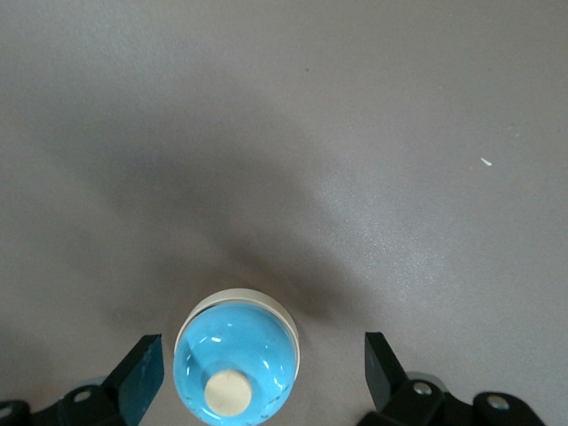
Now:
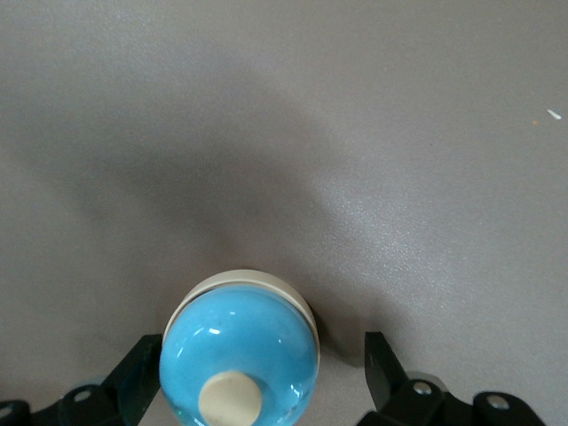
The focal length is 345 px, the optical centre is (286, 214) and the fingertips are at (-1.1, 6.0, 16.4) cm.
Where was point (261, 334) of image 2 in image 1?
[252, 341]
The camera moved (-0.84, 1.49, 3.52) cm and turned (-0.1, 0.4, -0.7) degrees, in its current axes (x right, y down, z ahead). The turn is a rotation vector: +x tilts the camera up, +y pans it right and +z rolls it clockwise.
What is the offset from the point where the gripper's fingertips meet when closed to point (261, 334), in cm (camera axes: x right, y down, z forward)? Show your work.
In image 1: (252, 341)
Lens distortion: small
Without the rotation = (252, 341) rotated by (0.1, -0.4, 0.7) degrees = (248, 340)
Disparity in x = 248 - 261 = -13 px
Pixels from centre = 248 - 286 = -38 px
Depth = (focal length * move right - pixels from centre * move ahead) / disparity = (345 * (-0.84) - (-38) * 3.52) / (-13) = (-289.8 - (-133.76)) / (-13) = -156.04 / (-13) = 12.0 cm
Right of the camera = (x - centre x) * depth / focal length = (261 - 286) * 12.0 / 345 = -0.9 cm
Down from the camera = (y - centre y) * depth / focal length = (334 - 214) * 12.0 / 345 = 4.2 cm
From the fingertips = (right, down, depth) - fingertips = (-0.9, 4.2, 12.0) - (-1.1, 6.0, 16.4) = (0.2, -1.8, -4.4) cm
Is that point where the fingertips would close? no
